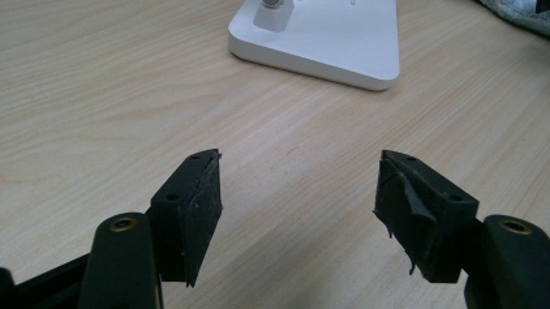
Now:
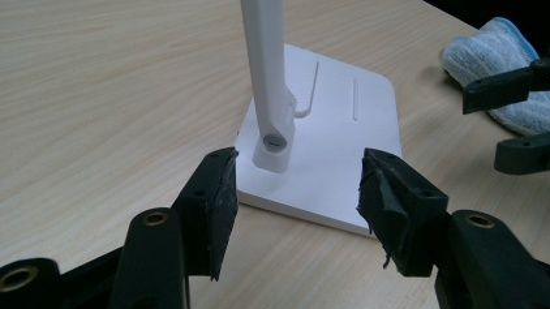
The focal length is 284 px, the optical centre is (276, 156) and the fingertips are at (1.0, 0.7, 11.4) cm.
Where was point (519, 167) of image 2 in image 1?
out of view
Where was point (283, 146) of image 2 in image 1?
[281, 3]
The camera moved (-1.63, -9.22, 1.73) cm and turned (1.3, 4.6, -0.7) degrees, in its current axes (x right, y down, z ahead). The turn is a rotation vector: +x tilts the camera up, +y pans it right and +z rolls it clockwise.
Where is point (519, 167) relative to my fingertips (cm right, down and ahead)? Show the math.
In image 1: out of view, so can't triangulate
Estimated depth ≈ 15.7 cm
Right of the camera ≈ 13.6 cm
Down from the camera ≈ 0.6 cm
From the fingertips = (right, down, depth) - fingertips = (13.6, 0.6, 15.7) - (1.0, 0.7, 11.4) = (12.6, -0.1, 4.3) cm
If I closed now, would that point be between the fingertips? no
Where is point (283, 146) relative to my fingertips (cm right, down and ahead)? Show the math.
In image 1: (281, 3)
Lens distortion: small
Corrected for the turn = (281, 3) rotated by (-1.3, -4.6, 0.7) degrees = (260, 11)
Shift in y = 11 - 146 = -135 px
Pixels from centre = 11 - 156 = -145 px
Depth = (focal length * move down - pixels from centre * move ahead) / shift = (284 * (-9.22) - (-145) * 1.73) / (-135) = (-2618.48 - (-250.85)) / (-135) = -2367.63 / (-135) = 17.5 cm
Right of the camera = (x - centre x) * depth / focal length = (283 - 276) * 17.5 / 284 = 0.4 cm
Down from the camera = (y - centre y) * depth / focal length = (146 - 156) * 17.5 / 284 = -0.6 cm
From the fingertips = (right, down, depth) - fingertips = (0.4, -0.6, 17.5) - (1.0, 0.7, 11.4) = (-0.6, -1.3, 6.1) cm
If I closed now, would that point be between the fingertips? no
